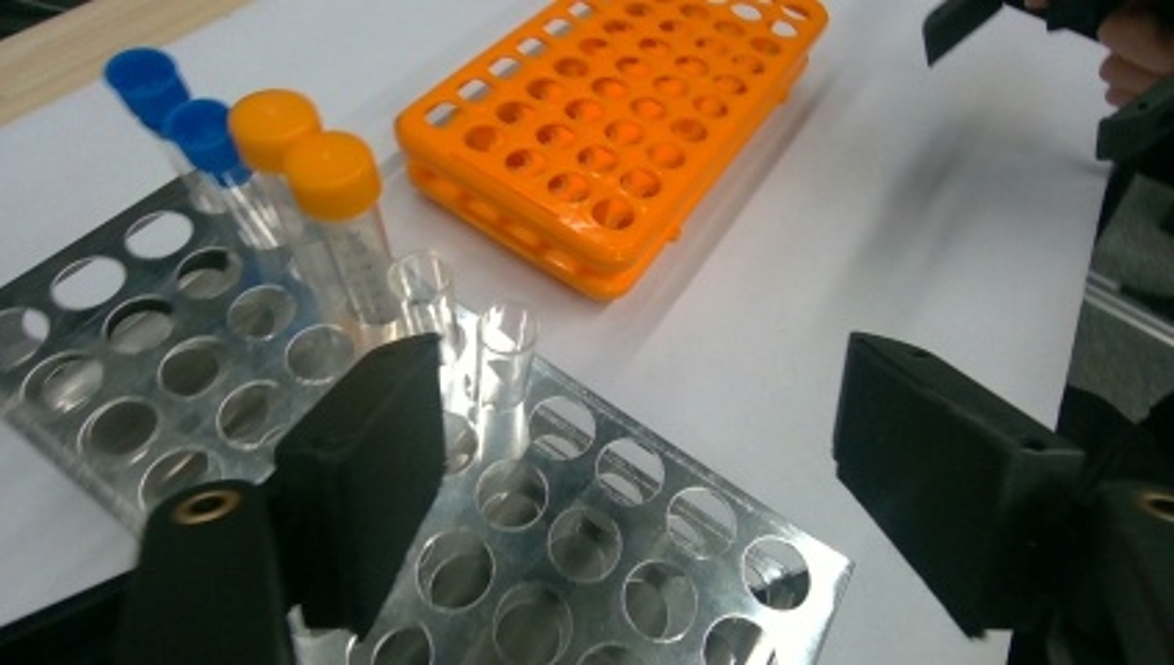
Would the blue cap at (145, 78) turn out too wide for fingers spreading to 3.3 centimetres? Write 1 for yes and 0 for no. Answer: 0
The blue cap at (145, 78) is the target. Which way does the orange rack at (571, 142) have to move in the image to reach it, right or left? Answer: left
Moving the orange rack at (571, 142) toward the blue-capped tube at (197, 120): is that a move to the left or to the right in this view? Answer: left
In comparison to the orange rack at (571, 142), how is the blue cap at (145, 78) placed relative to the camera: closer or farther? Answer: closer
